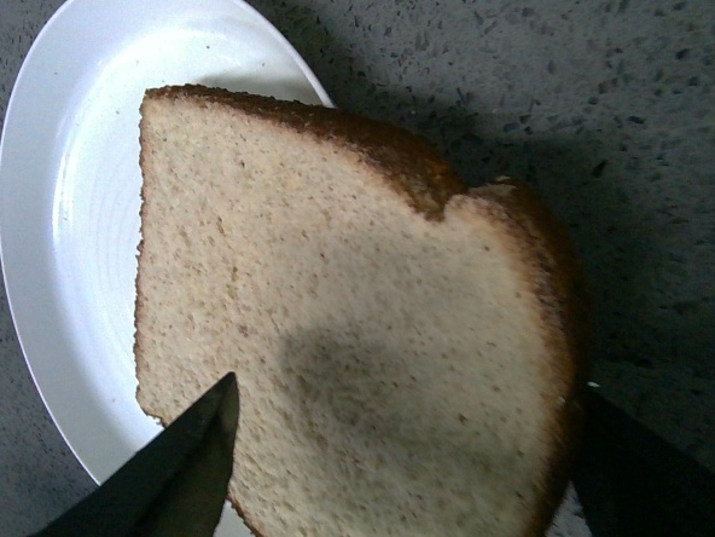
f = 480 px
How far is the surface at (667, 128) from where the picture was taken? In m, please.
Somewhere near 0.095 m.
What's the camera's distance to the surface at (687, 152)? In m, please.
0.094 m or so.
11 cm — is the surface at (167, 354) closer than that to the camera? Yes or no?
No.
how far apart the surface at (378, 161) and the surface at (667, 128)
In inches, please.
It comes to 2.3 in.
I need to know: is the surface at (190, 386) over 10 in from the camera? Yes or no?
No.
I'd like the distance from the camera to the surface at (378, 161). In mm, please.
Roughly 90 mm.
